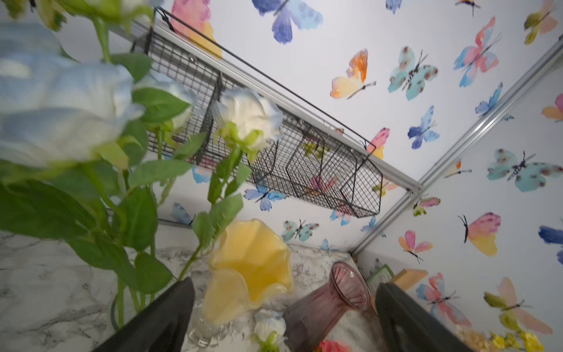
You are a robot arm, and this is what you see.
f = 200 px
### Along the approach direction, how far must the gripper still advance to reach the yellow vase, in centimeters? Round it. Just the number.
19

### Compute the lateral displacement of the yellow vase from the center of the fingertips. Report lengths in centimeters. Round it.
6 to the left

